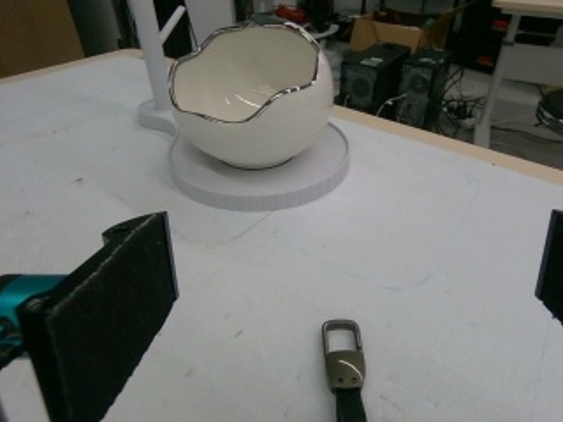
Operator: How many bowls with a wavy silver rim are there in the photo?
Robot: Just one
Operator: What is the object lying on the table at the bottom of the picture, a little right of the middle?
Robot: It is a metal clip, like a keychain carabiner, attached to a dark strap.
Operator: Let me know the depth of the egg-shaped bowl near (250, 92). Use mm. Reply in plain English.
Robot: The egg-shaped bowl near (250, 92) lies at roughly 366 millimeters from the camera.
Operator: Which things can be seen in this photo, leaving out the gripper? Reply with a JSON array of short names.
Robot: ["white table", "cream bowl with silver rim", "round white stand", "metal clip with dark strap", "cardboard box", "black boxy devices", "cables"]
